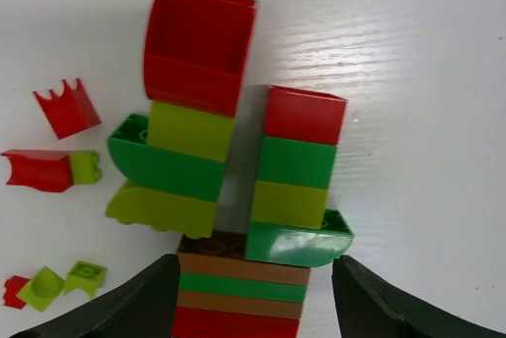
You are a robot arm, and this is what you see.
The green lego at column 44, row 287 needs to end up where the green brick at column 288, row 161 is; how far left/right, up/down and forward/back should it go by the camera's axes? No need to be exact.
right by 127 millimeters, up by 62 millimeters, back by 43 millimeters
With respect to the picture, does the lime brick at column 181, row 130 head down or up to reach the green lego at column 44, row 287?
down
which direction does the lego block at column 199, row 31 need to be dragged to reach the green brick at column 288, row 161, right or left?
right
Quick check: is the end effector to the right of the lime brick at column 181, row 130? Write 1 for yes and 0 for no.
1
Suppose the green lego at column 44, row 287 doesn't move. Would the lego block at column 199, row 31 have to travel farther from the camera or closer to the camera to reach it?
farther
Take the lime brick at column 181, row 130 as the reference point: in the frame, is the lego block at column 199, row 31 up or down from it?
up
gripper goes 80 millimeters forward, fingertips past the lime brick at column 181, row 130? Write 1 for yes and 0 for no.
1
